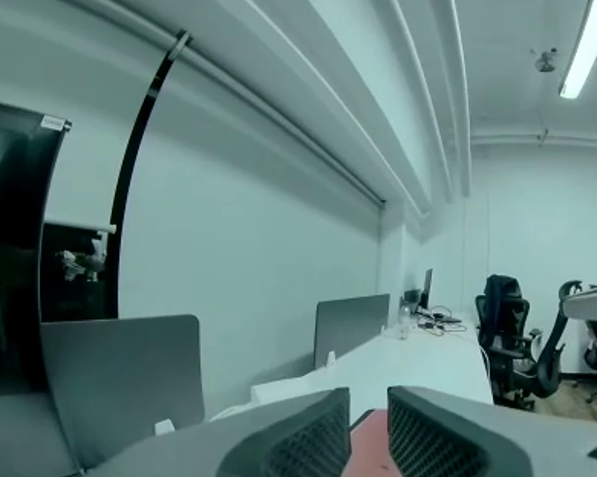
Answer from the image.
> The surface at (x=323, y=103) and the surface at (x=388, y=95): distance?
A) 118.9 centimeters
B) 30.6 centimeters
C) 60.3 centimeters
C) 60.3 centimeters
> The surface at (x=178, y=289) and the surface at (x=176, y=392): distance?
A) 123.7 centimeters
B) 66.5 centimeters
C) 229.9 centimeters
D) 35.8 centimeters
D) 35.8 centimeters
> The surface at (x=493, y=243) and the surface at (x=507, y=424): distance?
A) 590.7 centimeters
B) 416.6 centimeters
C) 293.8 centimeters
C) 293.8 centimeters
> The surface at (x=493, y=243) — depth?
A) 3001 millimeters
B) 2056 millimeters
B) 2056 millimeters
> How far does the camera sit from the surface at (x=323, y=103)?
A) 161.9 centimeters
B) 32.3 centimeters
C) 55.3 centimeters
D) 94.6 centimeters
D) 94.6 centimeters
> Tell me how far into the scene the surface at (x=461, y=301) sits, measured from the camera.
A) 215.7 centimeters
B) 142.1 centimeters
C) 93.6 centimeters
A) 215.7 centimeters
